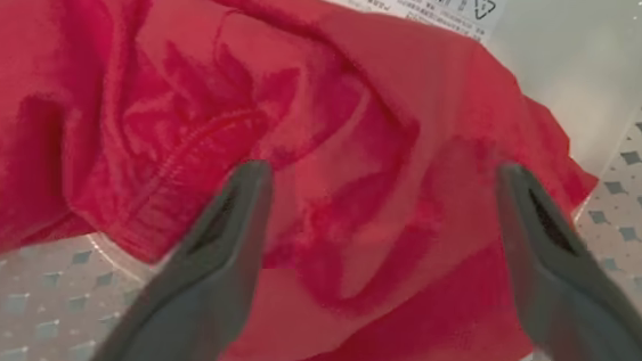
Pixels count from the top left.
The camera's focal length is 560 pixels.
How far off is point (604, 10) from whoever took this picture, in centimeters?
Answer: 20.8 centimeters
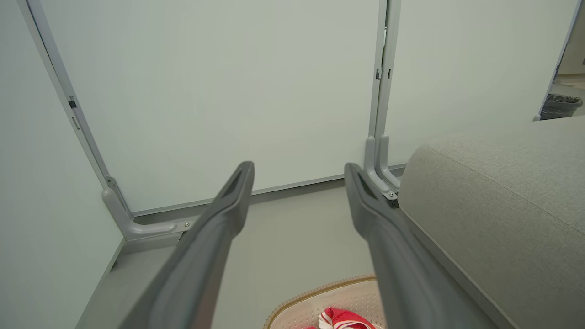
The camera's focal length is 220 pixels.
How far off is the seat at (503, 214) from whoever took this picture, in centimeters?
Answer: 40.7 centimeters
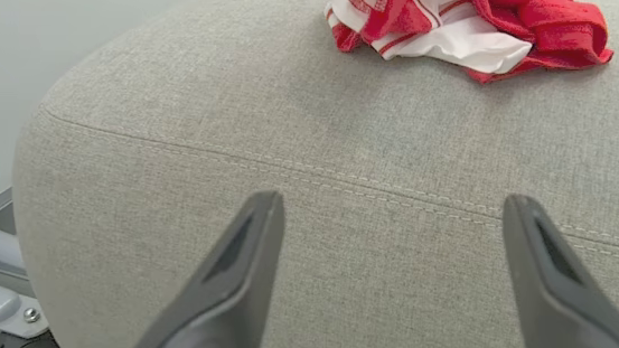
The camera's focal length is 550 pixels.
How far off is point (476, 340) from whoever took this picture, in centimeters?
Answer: 28.0 centimeters
